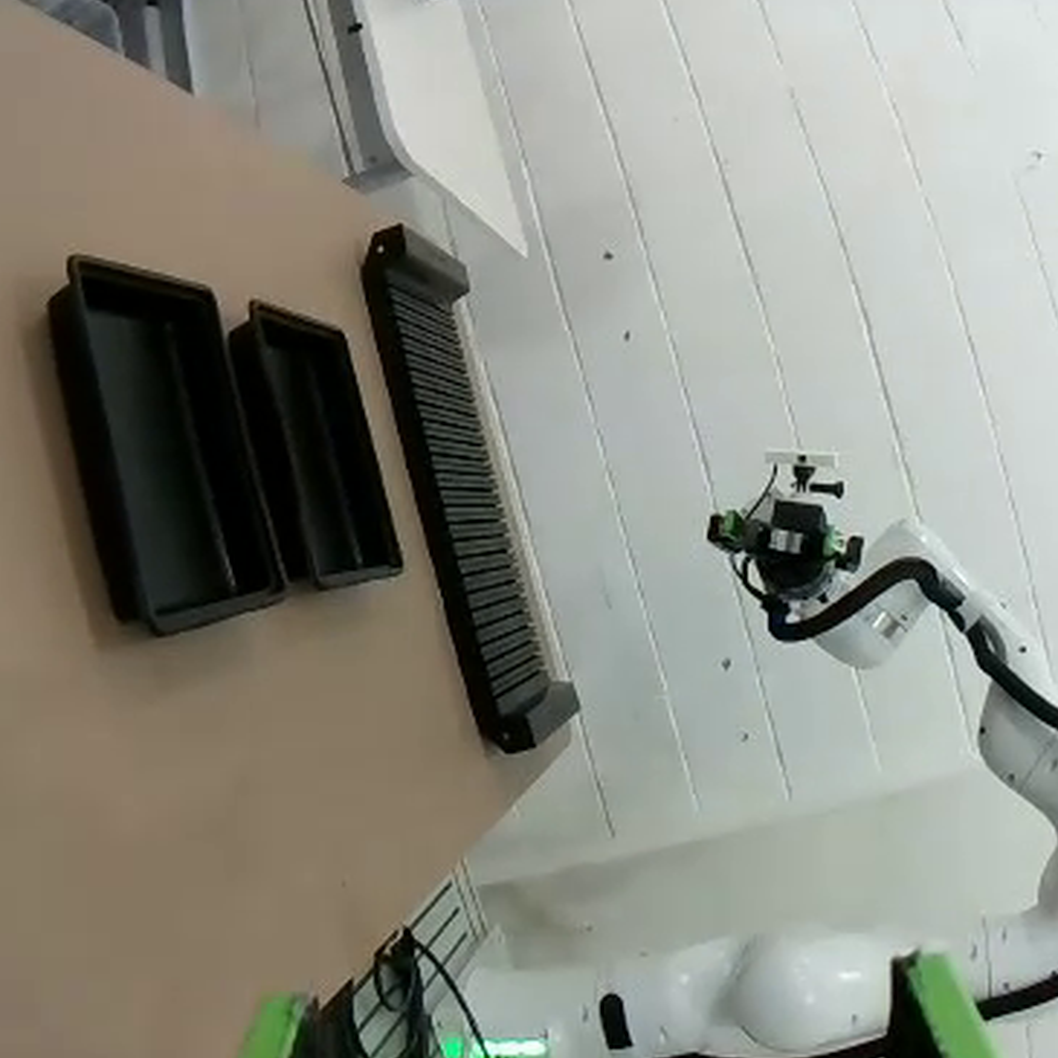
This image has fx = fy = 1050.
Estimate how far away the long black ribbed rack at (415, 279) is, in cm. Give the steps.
Real span ≈ 47.6 cm
Edge pixels: (399, 226), (535, 745)
Span in pixels = √((535 − 399)² + (745 − 226)²) = 537 px
Distance = focal length × real span ÷ span in pixels = 1050 × 47.6 ÷ 537 = 93.1 cm
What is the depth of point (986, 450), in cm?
194.3
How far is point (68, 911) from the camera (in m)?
0.38
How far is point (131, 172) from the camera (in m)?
0.52
